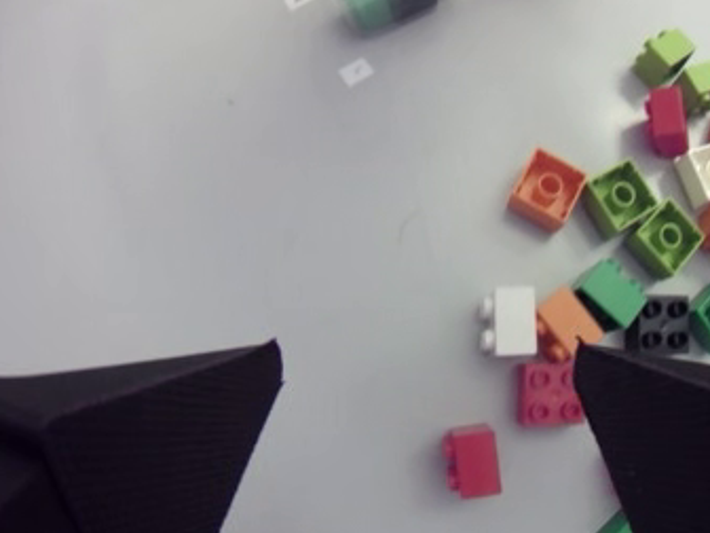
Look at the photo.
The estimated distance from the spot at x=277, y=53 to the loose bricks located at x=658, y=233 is 262 mm.
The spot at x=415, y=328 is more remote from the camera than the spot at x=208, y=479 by 170 mm.
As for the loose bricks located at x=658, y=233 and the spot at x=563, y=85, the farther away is the spot at x=563, y=85.
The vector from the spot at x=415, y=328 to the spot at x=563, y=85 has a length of 174 mm.
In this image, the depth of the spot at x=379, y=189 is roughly 266 mm.
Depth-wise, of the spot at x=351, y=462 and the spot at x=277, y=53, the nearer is the spot at x=351, y=462.
